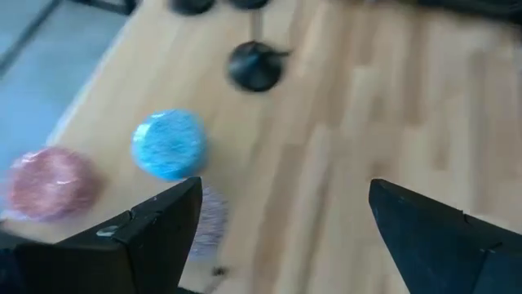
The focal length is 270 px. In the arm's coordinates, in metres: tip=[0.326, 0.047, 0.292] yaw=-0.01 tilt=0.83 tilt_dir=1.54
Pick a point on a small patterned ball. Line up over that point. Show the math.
Small patterned ball: pixel (169, 139)
Where the gripper would land: (266, 258)
Error right in the picture ≈ -0.090 m
Error up in the picture ≈ 0.079 m
Picture right, in the arm's axes = (cos(yaw), sin(yaw)) = (cos(-0.01), sin(-0.01)) = (1.000, -0.010)
Picture up, in the arm's axes = (-sin(yaw), cos(yaw)) = (0.010, 1.000)
Move = error right × picture right + error up × picture up = -0.090 × (1.000, -0.010) + 0.079 × (0.010, 1.000) = (-0.089, 0.080) m
New position = tip + move = (0.326, 0.047) + (-0.089, 0.080) = (0.237, 0.127) m
Length of the move = √((-0.089)² + 0.080²) = 0.120 m
Lined up already (within 0.02 m)? 0.120 ≥ 0.02, so no
